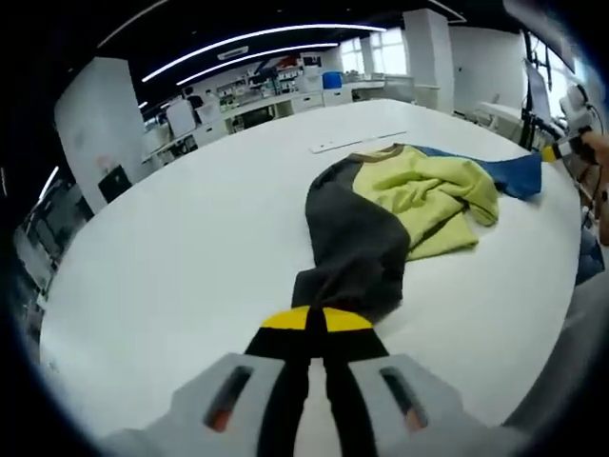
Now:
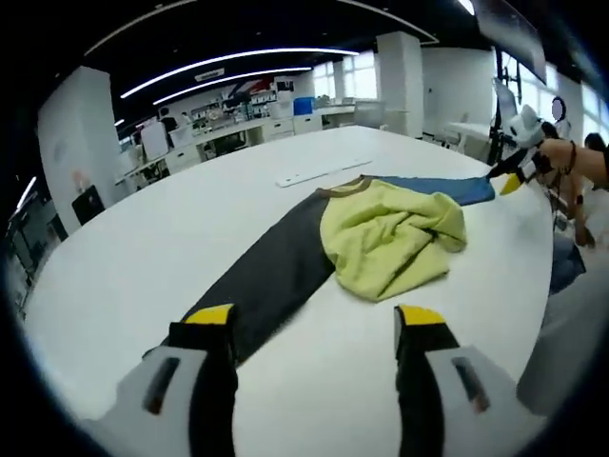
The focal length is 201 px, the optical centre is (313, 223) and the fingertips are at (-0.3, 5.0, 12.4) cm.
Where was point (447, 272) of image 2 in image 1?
[476, 243]
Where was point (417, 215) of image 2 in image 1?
[448, 183]
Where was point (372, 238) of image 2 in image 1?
[403, 200]
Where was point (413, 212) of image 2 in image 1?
[445, 180]
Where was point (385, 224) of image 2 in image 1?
[417, 188]
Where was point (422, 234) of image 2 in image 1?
[452, 202]
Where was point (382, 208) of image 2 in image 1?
[413, 173]
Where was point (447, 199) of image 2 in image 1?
[479, 169]
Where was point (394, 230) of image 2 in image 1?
[425, 195]
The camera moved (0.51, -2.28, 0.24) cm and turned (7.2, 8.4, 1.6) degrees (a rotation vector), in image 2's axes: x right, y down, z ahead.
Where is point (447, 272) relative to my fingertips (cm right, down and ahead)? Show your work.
Match in image 1: (476, 243)
Lens distortion: too large to triangulate
Depth ≈ 22.1 cm
Right of the camera ≈ 18.1 cm
Down from the camera ≈ 6.6 cm
From the fingertips = (right, down, depth) - fingertips = (18.1, 6.6, 22.1) - (-0.3, 5.0, 12.4) = (18.4, 1.6, 9.7) cm
Would closing now pinch that exact spot? no
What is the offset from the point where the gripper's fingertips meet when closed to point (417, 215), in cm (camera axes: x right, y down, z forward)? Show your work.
Match in image 1: (448, 183)
Lens distortion: too large to triangulate
Depth ≈ 29.0 cm
Right of the camera ≈ 16.5 cm
Down from the camera ≈ -1.2 cm
From the fingertips = (right, down, depth) - fingertips = (16.5, -1.2, 29.0) - (-0.3, 5.0, 12.4) = (16.8, -6.2, 16.6) cm
Would closing now pinch that exact spot? no
